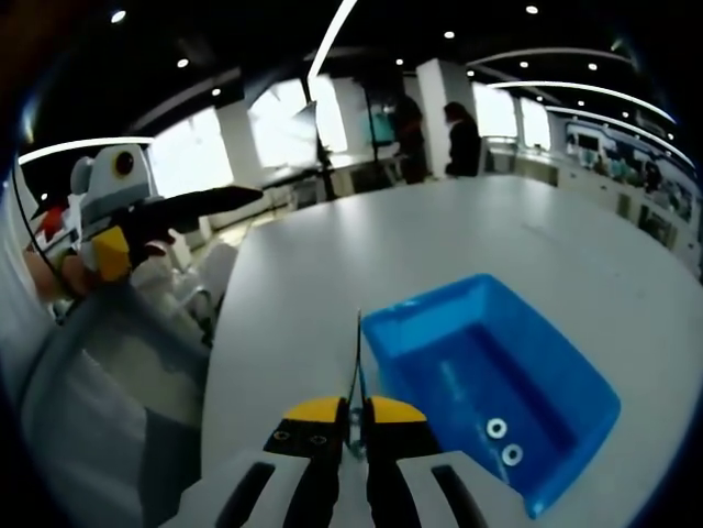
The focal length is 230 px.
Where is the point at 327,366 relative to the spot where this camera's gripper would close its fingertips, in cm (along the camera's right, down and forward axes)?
(-2.8, 1.5, 7.6)

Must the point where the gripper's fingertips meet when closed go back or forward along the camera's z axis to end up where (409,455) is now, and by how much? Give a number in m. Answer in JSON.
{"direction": "back", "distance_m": 0.071}

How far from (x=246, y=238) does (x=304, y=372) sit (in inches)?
19.09

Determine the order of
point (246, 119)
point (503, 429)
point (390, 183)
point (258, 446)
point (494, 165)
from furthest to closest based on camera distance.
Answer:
point (246, 119), point (390, 183), point (494, 165), point (258, 446), point (503, 429)

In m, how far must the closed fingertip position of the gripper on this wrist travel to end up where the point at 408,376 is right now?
0.07

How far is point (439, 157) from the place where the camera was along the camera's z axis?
3.15 meters

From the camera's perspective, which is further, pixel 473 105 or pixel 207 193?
pixel 473 105

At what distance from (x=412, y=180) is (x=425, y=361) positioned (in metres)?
2.39

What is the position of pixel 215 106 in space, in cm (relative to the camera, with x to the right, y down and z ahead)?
(-222.5, -283.5, 242.9)

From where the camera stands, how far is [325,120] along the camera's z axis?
311.5 cm

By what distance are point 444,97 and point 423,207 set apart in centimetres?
325.6

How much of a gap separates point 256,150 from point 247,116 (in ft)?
2.12

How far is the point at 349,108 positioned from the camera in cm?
307.9

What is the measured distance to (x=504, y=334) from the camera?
6.62 inches

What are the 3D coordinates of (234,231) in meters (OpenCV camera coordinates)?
(-1.901, -0.807, 3.296)

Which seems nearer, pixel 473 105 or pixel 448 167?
pixel 448 167

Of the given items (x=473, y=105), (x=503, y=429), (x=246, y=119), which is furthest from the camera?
(x=246, y=119)

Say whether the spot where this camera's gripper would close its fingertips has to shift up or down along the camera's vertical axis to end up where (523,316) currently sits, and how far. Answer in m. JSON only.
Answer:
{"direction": "up", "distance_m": 0.035}

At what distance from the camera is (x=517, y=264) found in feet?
0.90

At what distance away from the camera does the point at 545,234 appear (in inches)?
13.14

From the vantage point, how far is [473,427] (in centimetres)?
12.5

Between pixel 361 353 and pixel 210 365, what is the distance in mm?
173

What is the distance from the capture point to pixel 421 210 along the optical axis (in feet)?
1.67

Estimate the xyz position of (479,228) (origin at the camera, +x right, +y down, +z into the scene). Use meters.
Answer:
(0.239, -0.103, 0.390)

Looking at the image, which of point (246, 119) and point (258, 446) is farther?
point (246, 119)

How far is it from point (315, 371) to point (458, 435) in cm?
13.3

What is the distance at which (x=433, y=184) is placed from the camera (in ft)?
2.42
